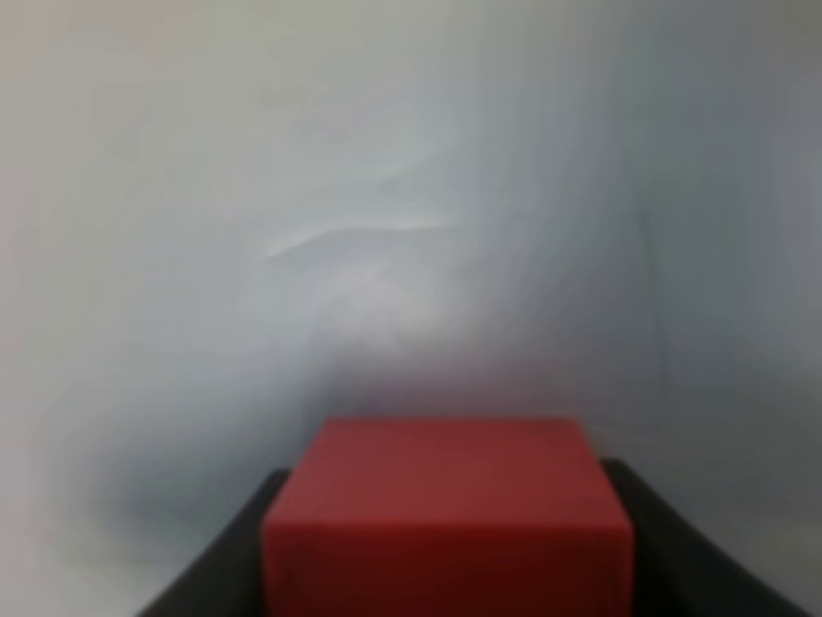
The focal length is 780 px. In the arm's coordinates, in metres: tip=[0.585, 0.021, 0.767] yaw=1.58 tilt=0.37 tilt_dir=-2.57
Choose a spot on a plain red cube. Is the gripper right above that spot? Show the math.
Plain red cube: at (451, 509)
Going straight down, the gripper lands at: (429, 504)
Offset right in the image ≈ 0.005 m
Offset up in the image ≈ 0.005 m
Image right, in the arm's axes = (cos(yaw), sin(yaw)) = (cos(1.58), sin(1.58)) = (-0.009, 1.000)
Image up, in the arm's axes = (-sin(yaw), cos(yaw)) = (-1.000, -0.009)
Move = offset right · image right + offset up · image up = 0.005 · (-0.009, 1.000) + 0.005 · (-1.000, -0.009) = (-0.005, 0.005) m
Goal = tip + move = (0.585, 0.021) + (-0.005, 0.005) = (0.580, 0.026) m
Length of the move = √((-0.005)² + 0.005²) = 0.007 m
Lined up (within 0.02 m)? 0.007 < 0.02, so yes
